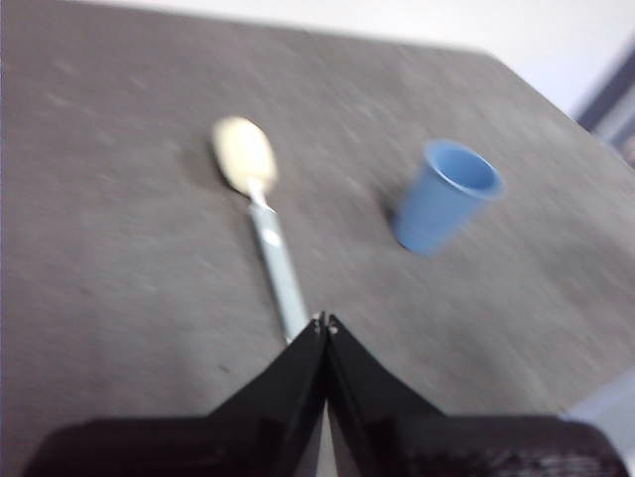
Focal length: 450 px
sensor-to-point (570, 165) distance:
32 inches
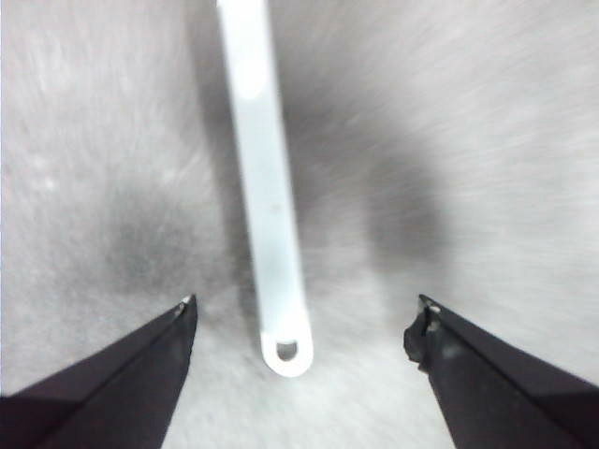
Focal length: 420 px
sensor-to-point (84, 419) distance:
3 inches
